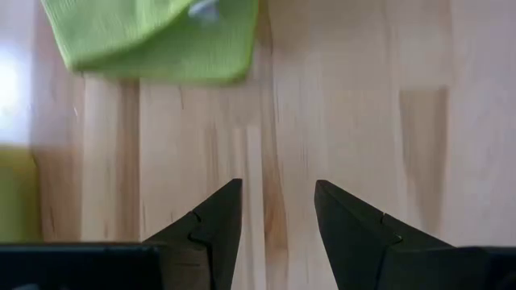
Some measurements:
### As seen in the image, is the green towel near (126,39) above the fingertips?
Yes.

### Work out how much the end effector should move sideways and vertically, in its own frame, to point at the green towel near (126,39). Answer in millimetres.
The gripper should go 97 mm to the left and 64 mm up.

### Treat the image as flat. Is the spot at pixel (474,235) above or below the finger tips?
In the image, the spot at pixel (474,235) is below the finger tips.

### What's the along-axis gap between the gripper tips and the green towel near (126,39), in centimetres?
About 8.4 cm, forward only.

